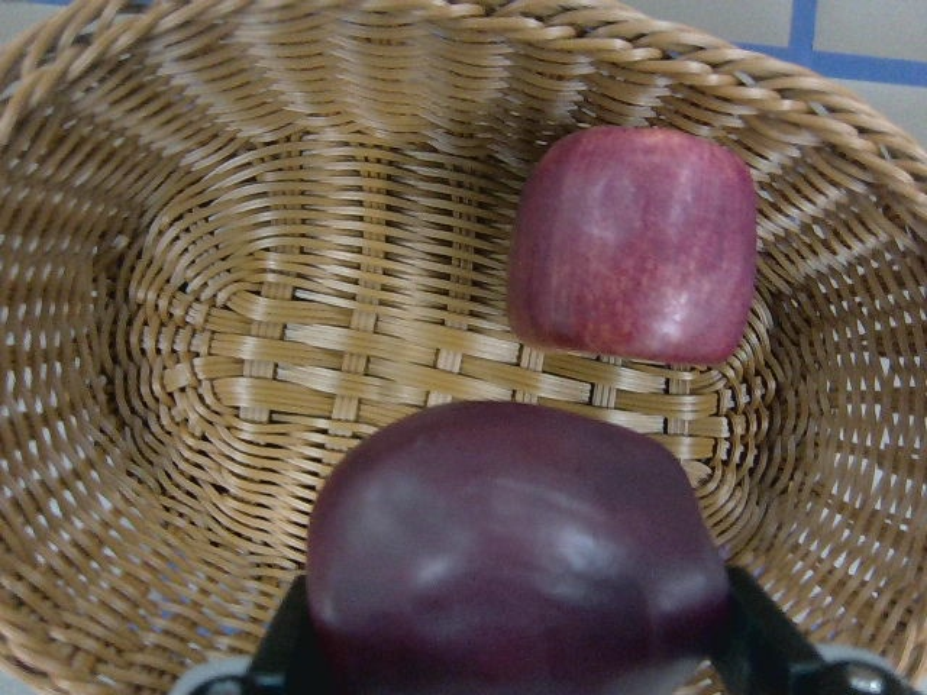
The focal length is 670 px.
Do you know how wide the maroon apple seen at (632, 261) is? I need it in cm. Format: JSON
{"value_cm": 6.8}
i need the depth for the maroon apple seen at (632, 261)
I need it in cm. Format: JSON
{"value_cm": 18.2}
how far apart the maroon apple seen at (632, 261) and the basket seen at (258, 196)
I need it in cm. Format: JSON
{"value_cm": 13.5}
